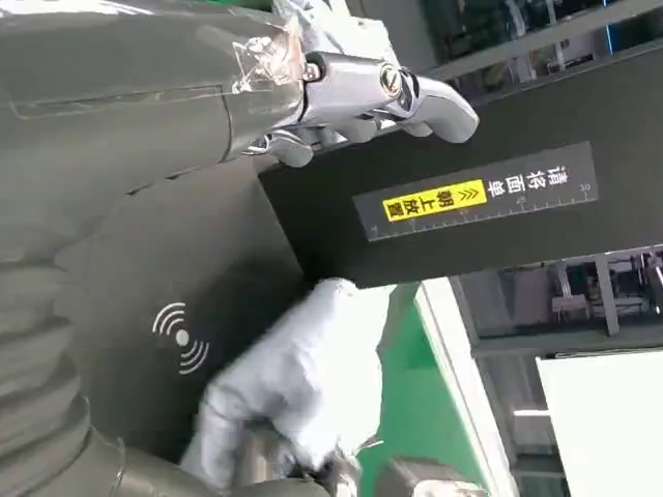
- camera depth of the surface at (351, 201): 41 cm
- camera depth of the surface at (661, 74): 28 cm
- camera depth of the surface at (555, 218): 35 cm
